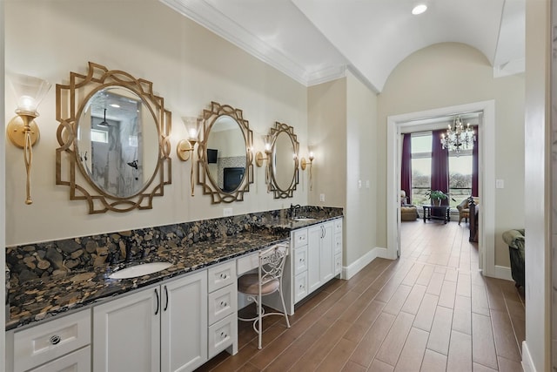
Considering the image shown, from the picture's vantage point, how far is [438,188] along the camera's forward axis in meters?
9.09

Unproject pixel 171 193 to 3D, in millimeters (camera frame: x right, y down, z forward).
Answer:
(-947, 70, 2205)

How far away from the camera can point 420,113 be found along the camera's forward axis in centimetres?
420

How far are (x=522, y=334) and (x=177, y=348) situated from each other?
117 inches

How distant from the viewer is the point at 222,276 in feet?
6.29

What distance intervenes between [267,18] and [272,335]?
319 centimetres

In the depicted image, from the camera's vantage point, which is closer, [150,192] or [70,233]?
[70,233]

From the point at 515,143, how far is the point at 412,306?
275cm

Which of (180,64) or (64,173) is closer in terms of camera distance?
(64,173)

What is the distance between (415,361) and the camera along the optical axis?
1.97 meters

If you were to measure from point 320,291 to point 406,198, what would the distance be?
7.75 m

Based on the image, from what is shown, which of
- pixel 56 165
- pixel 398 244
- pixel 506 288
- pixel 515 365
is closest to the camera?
pixel 56 165

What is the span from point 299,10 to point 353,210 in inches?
107

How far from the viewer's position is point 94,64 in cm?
175

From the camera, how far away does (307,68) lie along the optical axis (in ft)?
12.4

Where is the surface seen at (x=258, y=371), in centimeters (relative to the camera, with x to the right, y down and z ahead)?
(-15, 139, 187)

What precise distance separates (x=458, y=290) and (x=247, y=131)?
132 inches

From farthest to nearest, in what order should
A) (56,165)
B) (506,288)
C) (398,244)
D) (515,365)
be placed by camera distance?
(398,244) > (506,288) > (515,365) > (56,165)

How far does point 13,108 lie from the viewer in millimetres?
1440

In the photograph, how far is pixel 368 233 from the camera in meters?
4.33

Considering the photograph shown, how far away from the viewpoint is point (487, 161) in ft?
11.9

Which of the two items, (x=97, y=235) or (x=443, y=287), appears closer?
(x=97, y=235)

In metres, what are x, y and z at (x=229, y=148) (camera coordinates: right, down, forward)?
(-0.54, -0.41, 2.74)
